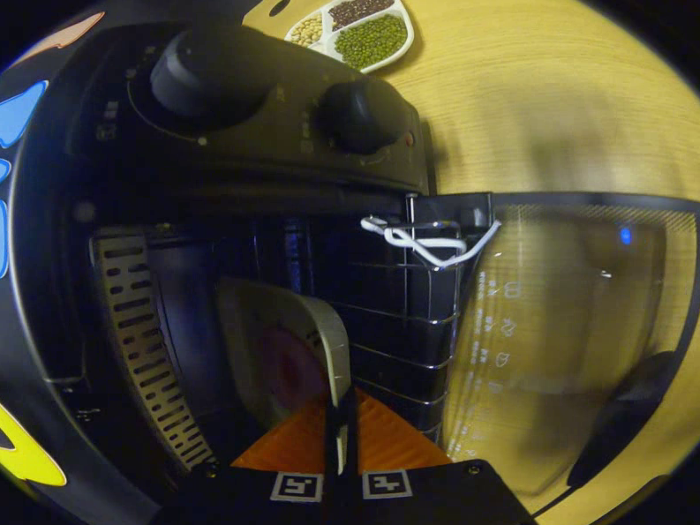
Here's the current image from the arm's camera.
Give the 3D distance separating point x=536, y=325 and point x=436, y=388. 73 millimetres
Estimate the distance from the camera to point x=410, y=76. 159 millimetres
If you stretched a string from point x=447, y=110 straight to point x=199, y=173, how long would it be? 160 millimetres
In three-dimensional space, how far apart are point x=371, y=144 and point x=410, y=76? 124 millimetres
Tell me the distance between the camera and point x=436, y=388. 131 millimetres
